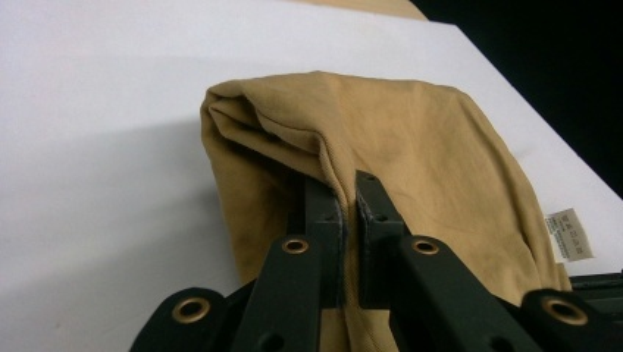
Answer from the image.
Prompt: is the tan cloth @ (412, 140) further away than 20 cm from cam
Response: No.

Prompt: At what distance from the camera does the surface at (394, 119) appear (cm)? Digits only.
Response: 17.1

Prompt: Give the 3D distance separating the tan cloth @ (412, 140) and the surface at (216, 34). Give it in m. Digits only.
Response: 0.148

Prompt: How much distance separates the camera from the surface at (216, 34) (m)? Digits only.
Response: 0.215

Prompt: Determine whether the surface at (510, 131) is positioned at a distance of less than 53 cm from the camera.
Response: Yes.

